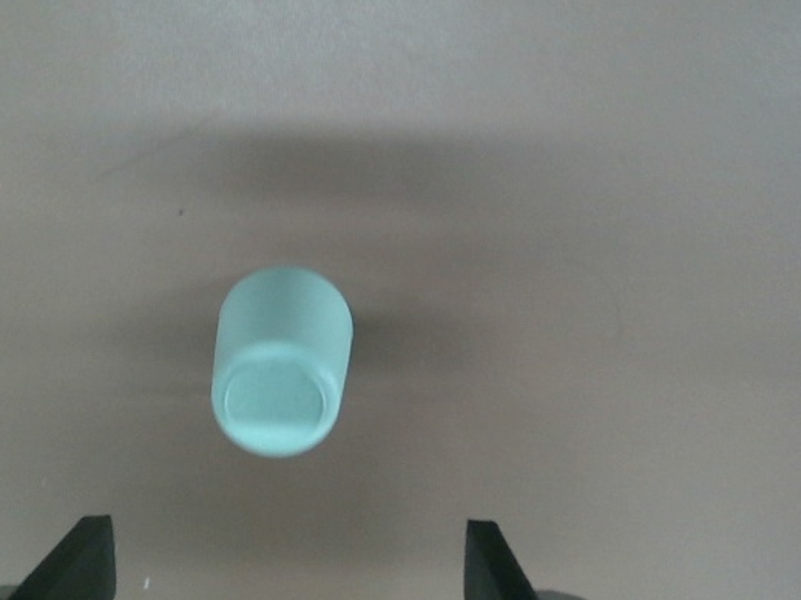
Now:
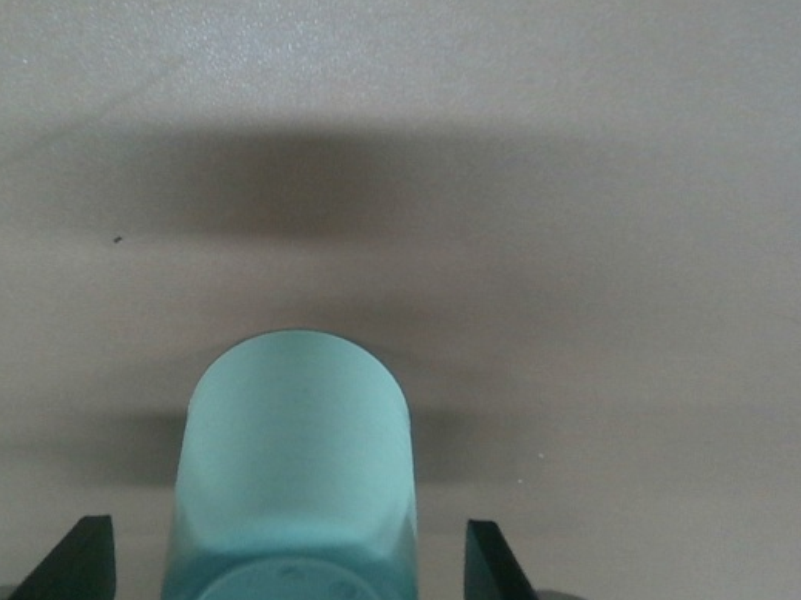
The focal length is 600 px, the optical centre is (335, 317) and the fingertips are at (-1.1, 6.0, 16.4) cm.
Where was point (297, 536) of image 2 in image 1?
[279, 351]
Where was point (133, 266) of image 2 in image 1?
[190, 229]
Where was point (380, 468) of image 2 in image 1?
[327, 333]
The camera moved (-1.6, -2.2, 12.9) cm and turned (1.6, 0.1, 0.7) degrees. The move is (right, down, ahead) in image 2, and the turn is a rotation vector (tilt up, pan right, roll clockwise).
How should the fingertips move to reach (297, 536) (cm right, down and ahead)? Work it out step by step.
Same point in image 1: (279, 351)
Lens distortion: small
Corrected for the turn = (279, 351) rotated by (-1.6, -0.1, -0.7) degrees = (278, 369)
Parallax in y = 369 − 536 = -167 px
Pixels from centre = 369 − 317 = 52 px
Depth = (focal length × move down − pixels from centre × move ahead) ÷ parallax = (600 × (-2.2) − 52 × 12.9) ÷ (-167) = (-1320 − 670.8) ÷ (-167) = -1990.8 ÷ (-167) = 11.9 cm
Right of the camera = (x − centre x) × depth ÷ focal length = (297 − 335) × 11.9 ÷ 600 = -0.8 cm
Down from the camera = (y − centre y) × depth ÷ focal length = (536 − 317) × 11.9 ÷ 600 = 4.3 cm
Offset = (right, down, depth) − fingertips = (-0.8, 4.3, 11.9) − (-1.1, 6.0, 16.4) = (0.3, -1.7, -4.5) cm
Between the fingers? no
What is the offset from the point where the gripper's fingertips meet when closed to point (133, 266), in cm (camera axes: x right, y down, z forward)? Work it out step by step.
Same point in image 1: (190, 229)
Lens distortion: small
Corrected for the turn = (190, 229) rotated by (-1.6, -0.1, -0.7) degrees = (188, 248)
Parallax in x = 188 − 133 = 55 px
Pixels from centre = 188 − 335 = -147 px
Depth = (focal length × move right − pixels from centre × move ahead) ÷ parallax = (600 × (-1.6) − (-147) × 12.9) ÷ 55 = (-960 − (-1896.3)) ÷ 55 = 936.3 ÷ 55 = 17.0 cm
Right of the camera = (x − centre x) × depth ÷ focal length = (133 − 335) × 17.0 ÷ 600 = -5.7 cm
Down from the camera = (y − centre y) × depth ÷ focal length = (266 − 317) × 17.0 ÷ 600 = -1.4 cm
Offset = (right, down, depth) − fingertips = (-5.7, -1.4, 17.0) − (-1.1, 6.0, 16.4) = (-4.6, -7.4, 0.6) cm
Between the fingers? no
